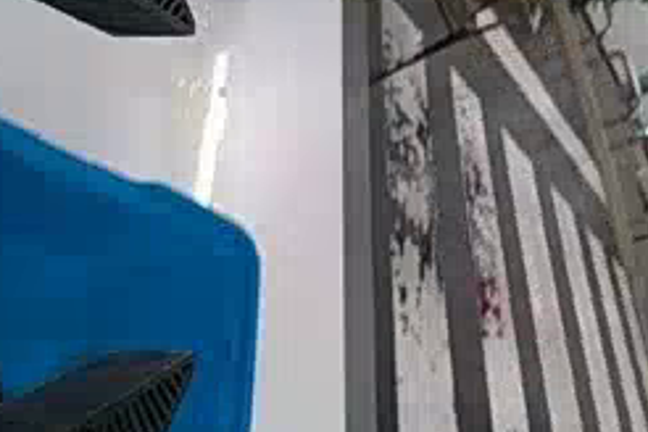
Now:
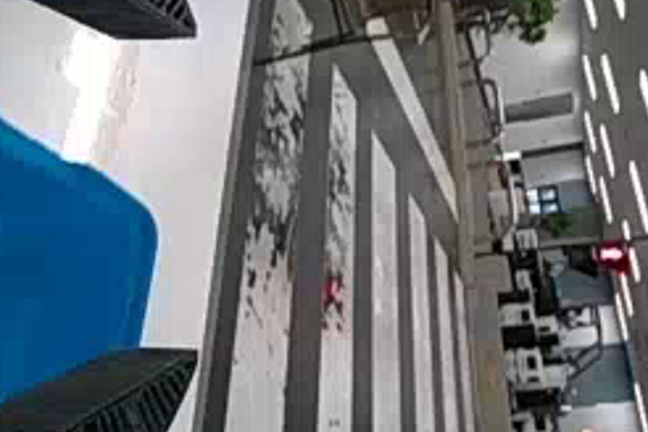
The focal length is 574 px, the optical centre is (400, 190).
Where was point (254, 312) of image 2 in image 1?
[410, 329]
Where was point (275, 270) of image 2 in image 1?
[424, 283]
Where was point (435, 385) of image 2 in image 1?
[613, 384]
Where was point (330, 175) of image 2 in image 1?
[465, 178]
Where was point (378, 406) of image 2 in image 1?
[554, 413]
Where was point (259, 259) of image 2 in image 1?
[407, 274]
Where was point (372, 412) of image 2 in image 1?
[549, 419]
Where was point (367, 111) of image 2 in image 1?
[492, 108]
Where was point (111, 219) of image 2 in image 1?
[204, 245]
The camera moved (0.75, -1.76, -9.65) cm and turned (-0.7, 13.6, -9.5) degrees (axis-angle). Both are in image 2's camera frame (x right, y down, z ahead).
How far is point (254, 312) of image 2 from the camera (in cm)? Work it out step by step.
In image 1: (410, 329)
Lens distortion: small
With the camera's turn undone = (410, 329) rotated by (0.7, -13.6, 9.5) degrees = (249, 314)
Parallax in x = 249 - 254 = -5 px, too small to triangulate
Estimated depth: about 214.6 cm
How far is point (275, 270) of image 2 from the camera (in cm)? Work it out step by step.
In image 1: (424, 283)
Lens distortion: small
With the camera's turn undone = (424, 283) rotated by (0.7, -13.6, 9.5) degrees = (271, 269)
Parallax in x = 271 - 275 = -4 px, too small to triangulate
Estimated depth: about 236.4 cm
